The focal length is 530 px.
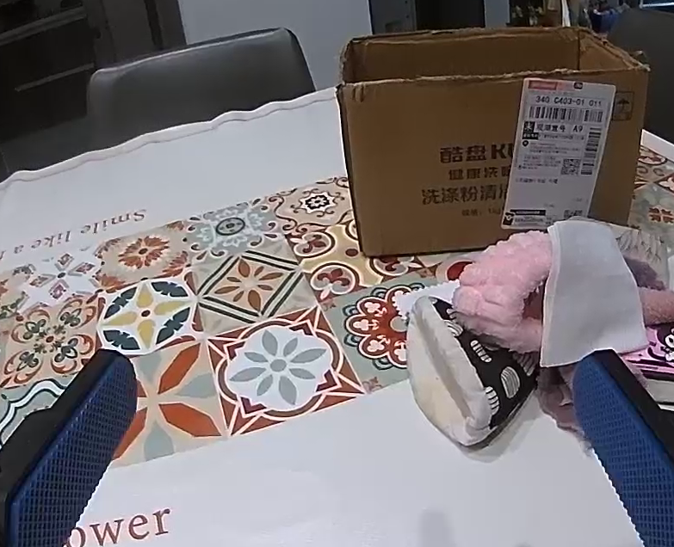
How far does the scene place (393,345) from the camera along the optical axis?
35.3 cm

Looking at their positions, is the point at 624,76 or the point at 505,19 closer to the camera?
the point at 624,76

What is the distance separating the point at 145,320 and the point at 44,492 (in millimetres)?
349

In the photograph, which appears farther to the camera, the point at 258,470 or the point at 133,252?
the point at 133,252

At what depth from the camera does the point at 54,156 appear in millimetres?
2782

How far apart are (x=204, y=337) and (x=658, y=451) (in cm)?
34.5

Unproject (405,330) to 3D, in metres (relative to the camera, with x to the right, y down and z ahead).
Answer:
(0.047, 0.040, 0.362)

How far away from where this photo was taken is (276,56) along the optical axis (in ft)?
2.566

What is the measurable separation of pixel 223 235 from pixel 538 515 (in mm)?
368

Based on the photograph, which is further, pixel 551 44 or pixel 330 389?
pixel 551 44

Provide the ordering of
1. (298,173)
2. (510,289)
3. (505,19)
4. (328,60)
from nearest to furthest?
(510,289) → (298,173) → (328,60) → (505,19)

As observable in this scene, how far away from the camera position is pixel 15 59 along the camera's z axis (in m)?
2.734

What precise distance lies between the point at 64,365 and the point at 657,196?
0.547 metres

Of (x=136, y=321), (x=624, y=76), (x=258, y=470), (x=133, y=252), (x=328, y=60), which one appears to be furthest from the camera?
(x=328, y=60)

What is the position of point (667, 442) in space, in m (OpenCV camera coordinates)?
(0.055, 0.030, 0.074)

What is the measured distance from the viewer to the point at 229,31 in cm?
142.3

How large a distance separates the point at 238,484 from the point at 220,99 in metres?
0.645

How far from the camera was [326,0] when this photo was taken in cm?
145.7

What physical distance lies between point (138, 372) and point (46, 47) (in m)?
3.287

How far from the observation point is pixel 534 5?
94.24 inches

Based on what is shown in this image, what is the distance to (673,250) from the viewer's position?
1.250 ft

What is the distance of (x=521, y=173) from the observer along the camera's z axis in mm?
372

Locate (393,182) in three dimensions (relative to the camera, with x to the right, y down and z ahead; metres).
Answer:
(0.042, -0.067, 0.385)
